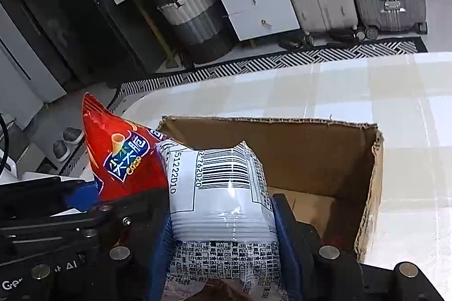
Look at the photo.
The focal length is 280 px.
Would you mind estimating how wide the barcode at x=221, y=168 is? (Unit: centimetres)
2.1cm.
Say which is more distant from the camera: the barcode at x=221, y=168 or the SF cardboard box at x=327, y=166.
The SF cardboard box.
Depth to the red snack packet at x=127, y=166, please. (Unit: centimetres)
13.8cm.
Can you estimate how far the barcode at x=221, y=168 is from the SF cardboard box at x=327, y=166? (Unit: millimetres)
125mm.
